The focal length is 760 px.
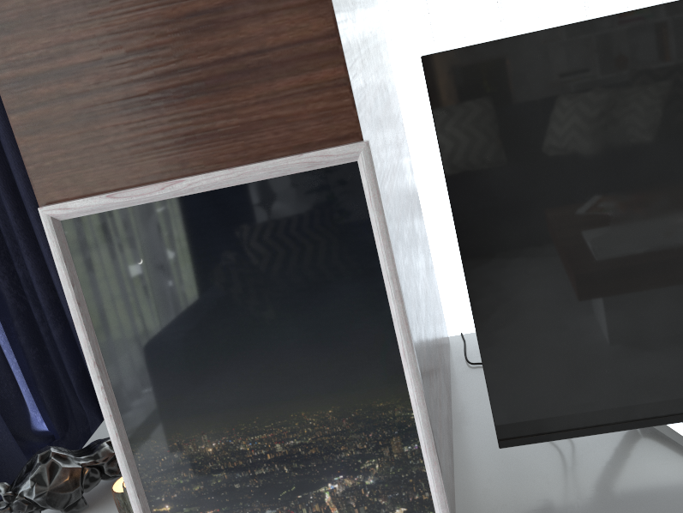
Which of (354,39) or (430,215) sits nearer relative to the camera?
(354,39)

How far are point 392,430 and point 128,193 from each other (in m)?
0.53

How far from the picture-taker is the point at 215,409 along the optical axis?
47.2 inches

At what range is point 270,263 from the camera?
112 centimetres

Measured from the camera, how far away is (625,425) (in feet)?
4.31

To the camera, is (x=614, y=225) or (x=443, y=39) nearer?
(x=614, y=225)

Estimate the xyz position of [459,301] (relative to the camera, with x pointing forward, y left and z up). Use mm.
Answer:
(2726, -427, -161)

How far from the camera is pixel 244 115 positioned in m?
1.06

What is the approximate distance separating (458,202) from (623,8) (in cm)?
148

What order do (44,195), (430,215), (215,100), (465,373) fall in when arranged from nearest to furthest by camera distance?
1. (215,100)
2. (44,195)
3. (465,373)
4. (430,215)

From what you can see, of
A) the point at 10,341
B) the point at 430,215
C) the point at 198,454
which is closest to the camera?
the point at 198,454

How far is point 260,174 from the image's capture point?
107 cm

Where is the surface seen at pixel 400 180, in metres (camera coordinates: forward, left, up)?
(1.48, -0.12, 0.15)

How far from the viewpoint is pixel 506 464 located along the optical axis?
4.77 ft

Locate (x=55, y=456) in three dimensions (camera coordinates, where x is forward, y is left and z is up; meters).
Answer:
(1.63, 0.59, -0.41)

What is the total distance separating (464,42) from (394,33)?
0.75 feet

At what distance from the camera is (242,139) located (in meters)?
1.07

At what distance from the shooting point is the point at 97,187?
1.12m

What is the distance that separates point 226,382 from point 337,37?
0.54 m

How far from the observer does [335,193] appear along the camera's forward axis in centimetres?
107

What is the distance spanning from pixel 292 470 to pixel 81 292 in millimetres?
425

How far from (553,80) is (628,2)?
141 cm

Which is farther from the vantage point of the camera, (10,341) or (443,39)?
(10,341)
